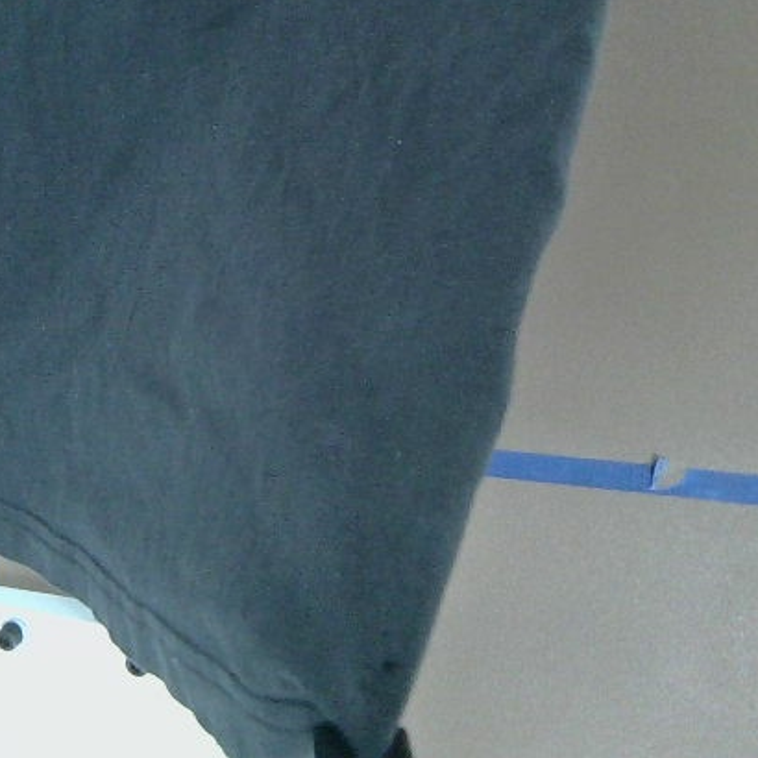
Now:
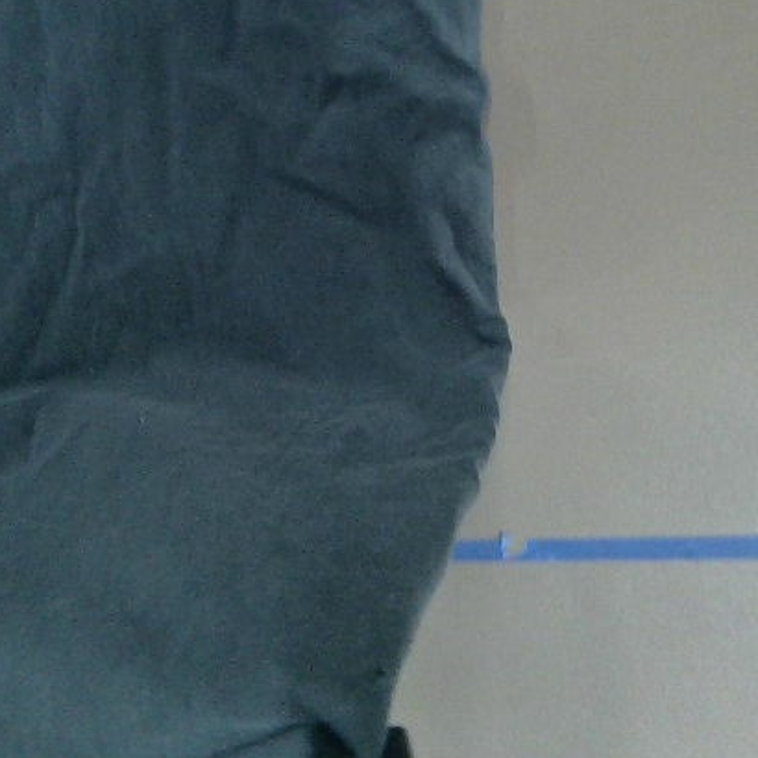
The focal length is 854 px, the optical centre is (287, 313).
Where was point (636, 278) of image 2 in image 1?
out of view
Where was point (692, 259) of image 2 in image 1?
out of view
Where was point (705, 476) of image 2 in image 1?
out of view
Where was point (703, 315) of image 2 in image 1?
out of view
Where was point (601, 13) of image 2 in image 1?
out of view
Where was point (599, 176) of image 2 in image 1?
out of view
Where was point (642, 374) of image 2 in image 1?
out of view
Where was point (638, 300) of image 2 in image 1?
out of view
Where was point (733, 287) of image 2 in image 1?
out of view
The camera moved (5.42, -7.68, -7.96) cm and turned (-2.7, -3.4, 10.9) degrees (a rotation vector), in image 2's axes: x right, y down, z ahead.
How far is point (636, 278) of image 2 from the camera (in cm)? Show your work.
Match in image 1: out of view, so can't triangulate
Depth by eye ≈ 29.7 cm
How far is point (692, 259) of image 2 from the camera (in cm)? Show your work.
Match in image 1: out of view, so can't triangulate
Depth by eye ≈ 29.0 cm
